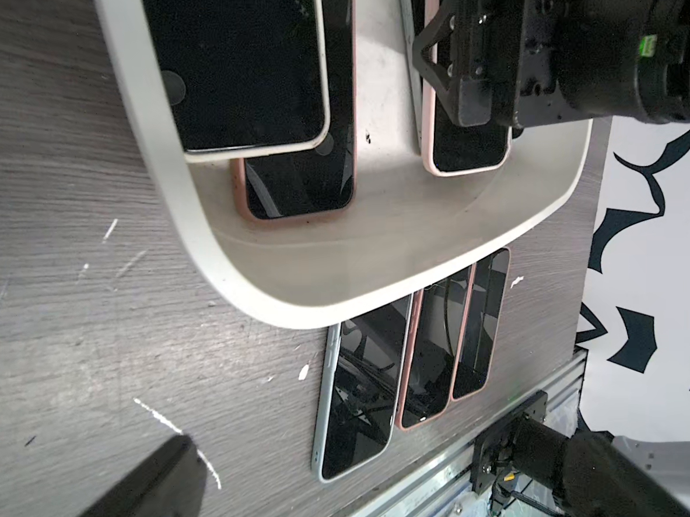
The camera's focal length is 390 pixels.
[request] Going by depth from the camera, is the spot at column 499, row 316 the nearer one relative to the white-cased phone at column 231, row 20? True or false?
[reply] False.
[request] How much larger is the depth of the spot at column 217, row 256 than that of the spot at column 624, row 458 in m? Tell me briefly.
[reply] Just about 0.040 m.
[request] I need to know: is the spot at column 357, row 78 over 0.2 m from the camera? True or false?
[reply] True.
[request] What's the depth to the spot at column 165, row 427 in m? Tell me briefly.
[reply] Depth: 0.205 m.
[request] How far off is the white-cased phone at column 231, row 20 from the spot at column 499, row 316 in m? Tell me briefly.
[reply] Best guess: 0.391 m.
[request] I'd like the distance from the camera to the spot at column 19, row 37. In m, please. Answer in a sentence.
[reply] The depth is 0.141 m.
[request] From where this photo was taken, how far away is the spot at column 1, row 308 in m? Answer in a sentence.
[reply] That's 0.155 m.
